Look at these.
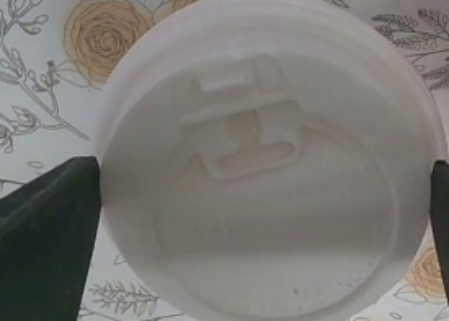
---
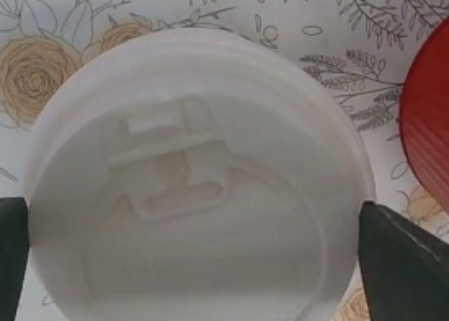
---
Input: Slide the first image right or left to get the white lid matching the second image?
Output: left
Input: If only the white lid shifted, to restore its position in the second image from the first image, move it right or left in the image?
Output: left
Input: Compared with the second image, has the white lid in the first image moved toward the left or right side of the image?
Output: right
